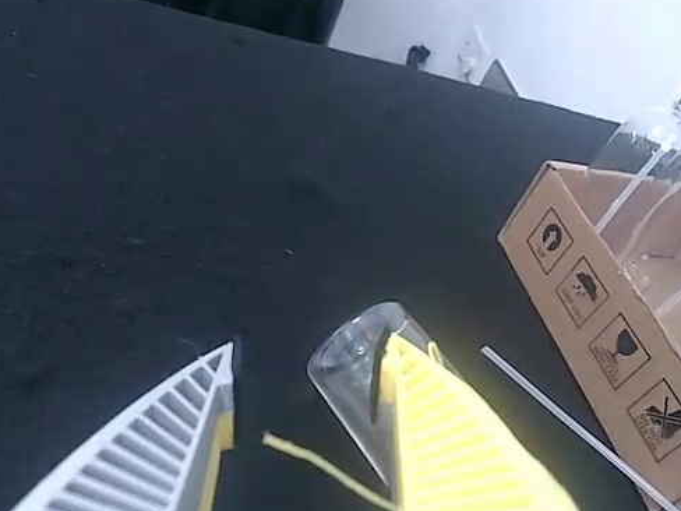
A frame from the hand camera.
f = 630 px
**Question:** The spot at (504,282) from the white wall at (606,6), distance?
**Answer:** Best guess: 106.2 cm.

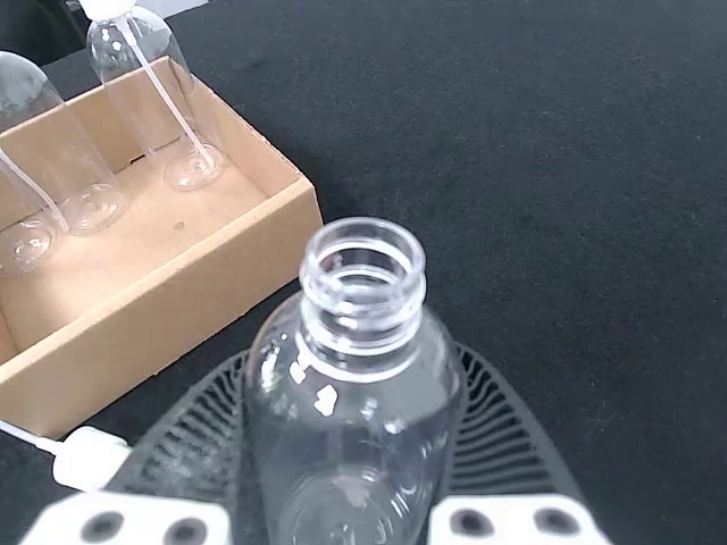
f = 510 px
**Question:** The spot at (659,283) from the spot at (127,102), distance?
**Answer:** Best guess: 26.2 cm.

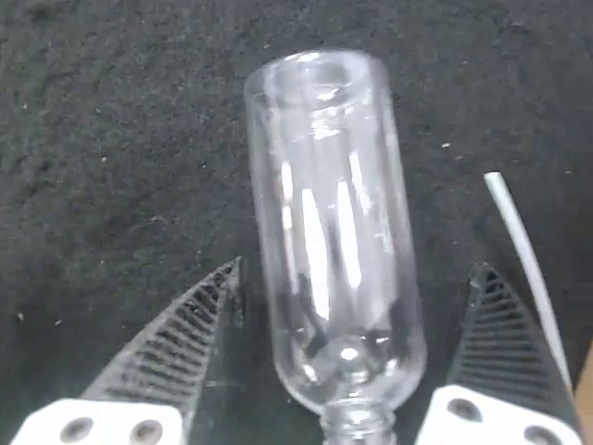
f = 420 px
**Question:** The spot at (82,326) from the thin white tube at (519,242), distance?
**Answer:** Best guess: 14.7 cm.

